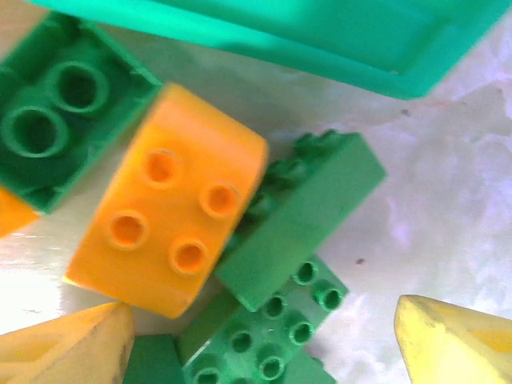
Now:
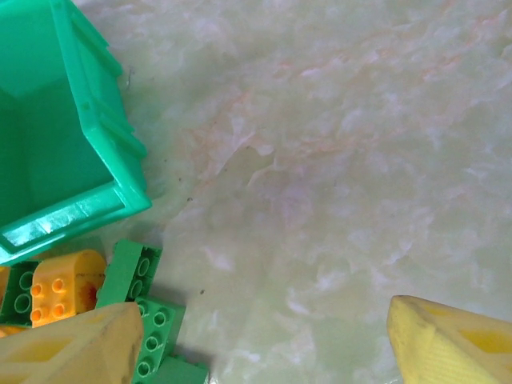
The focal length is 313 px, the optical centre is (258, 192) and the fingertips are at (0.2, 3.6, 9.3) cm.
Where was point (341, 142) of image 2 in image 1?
out of view
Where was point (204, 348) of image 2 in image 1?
[326, 338]
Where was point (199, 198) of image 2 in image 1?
[418, 120]
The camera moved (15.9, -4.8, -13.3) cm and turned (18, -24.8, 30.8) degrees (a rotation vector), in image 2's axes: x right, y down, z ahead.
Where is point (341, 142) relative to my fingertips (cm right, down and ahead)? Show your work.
In image 1: out of view, so can't triangulate
Estimated depth ≈ 24.1 cm
Right of the camera = (x - centre x) · depth / focal length = (341 - 258) · 24.1 / 313 = 6.4 cm
Down from the camera = (y - centre y) · depth / focal length = (142 - 192) · 24.1 / 313 = -3.8 cm
Offset = (right, down, depth) - fingertips = (6.4, -3.8, 24.1) - (0.2, 3.6, 9.3) = (6.2, -7.4, 14.8) cm
Would the fingertips close on that exact spot? no
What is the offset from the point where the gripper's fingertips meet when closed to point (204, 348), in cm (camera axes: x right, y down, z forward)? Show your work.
In image 1: (326, 338)
Lens distortion: small
Without the rotation = (326, 338) rotated by (-18, 24.8, -30.8) degrees = (687, 414)
Disparity in x = 687 - 204 = 483 px
Pixels from centre = 687 - 258 = 429 px
Depth = (focal length · move right - pixels from centre · move ahead) / disparity = (313 · 15.9 - 429 · (-13.3)) / 483 = (4976.7 - (-5705.7)) / 483 = 10682.4 / 483 = 22.1 cm
Right of the camera ≈ -3.9 cm
Down from the camera ≈ 11.1 cm
Offset = (right, down, depth) - fingertips = (-3.9, 11.1, 22.1) - (0.2, 3.6, 9.3) = (-4.1, 7.5, 12.8) cm
Would the fingertips close on that exact spot? no
